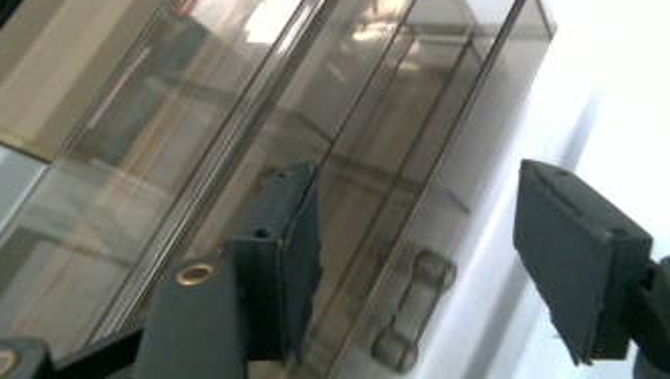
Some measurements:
Where along the depth axis is point (287, 200), counting from the camera (cm)? Number only. 8.6
Where along the depth axis is the small latch at (410, 309), counting from the camera (cm)? Number only. 18.7
Where along the depth axis is point (9, 19), counting from the camera (cm)? Number only. 109.9
Where along the depth axis is point (416, 311), counting from the camera (cm)? Number only. 18.5
Where along the depth axis is point (29, 222), counting from the camera (cm)? Number only. 21.2
Where along the depth axis is point (440, 77), counting from the camera (cm)? Number only. 17.3
the camera and point (477, 357) less than 10 centimeters apart? no
